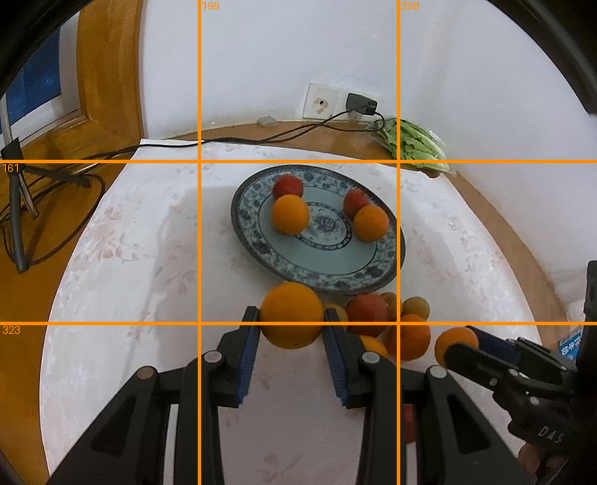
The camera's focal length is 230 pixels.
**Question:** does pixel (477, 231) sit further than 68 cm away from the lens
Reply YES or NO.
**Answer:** NO

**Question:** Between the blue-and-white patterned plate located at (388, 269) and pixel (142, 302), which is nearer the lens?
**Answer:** pixel (142, 302)

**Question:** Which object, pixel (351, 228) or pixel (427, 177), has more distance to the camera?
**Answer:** pixel (427, 177)

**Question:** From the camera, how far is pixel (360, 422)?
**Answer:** 12 cm

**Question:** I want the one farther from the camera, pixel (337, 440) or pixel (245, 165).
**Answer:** pixel (245, 165)

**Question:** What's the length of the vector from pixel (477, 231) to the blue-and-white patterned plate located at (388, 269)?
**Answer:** 27 cm

